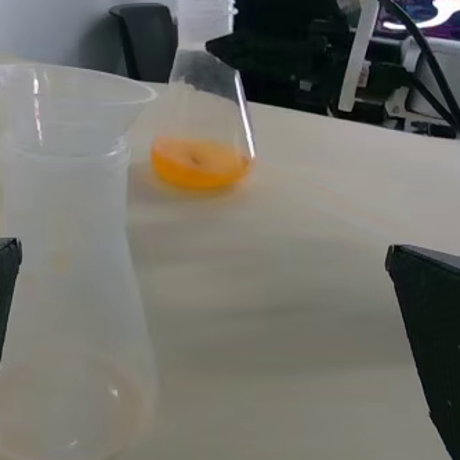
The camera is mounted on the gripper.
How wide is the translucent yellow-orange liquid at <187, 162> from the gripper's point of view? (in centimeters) My estimate is 4.1cm.
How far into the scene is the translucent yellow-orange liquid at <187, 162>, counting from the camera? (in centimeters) 44.0cm, roughly.
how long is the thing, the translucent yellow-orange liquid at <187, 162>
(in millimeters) Roughly 83mm.
